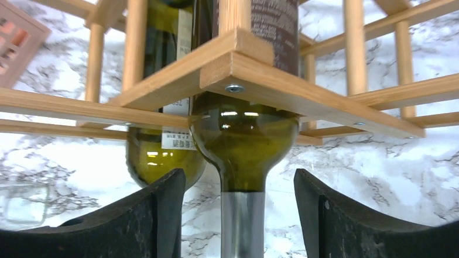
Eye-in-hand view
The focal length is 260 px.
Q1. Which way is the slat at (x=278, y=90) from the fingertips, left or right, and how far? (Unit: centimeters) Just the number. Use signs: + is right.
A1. 1.7

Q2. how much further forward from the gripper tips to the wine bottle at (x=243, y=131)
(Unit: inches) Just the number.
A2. 0.7

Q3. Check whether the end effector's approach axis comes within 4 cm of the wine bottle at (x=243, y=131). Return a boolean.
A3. True

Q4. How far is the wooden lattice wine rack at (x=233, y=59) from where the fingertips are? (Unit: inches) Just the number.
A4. 3.1

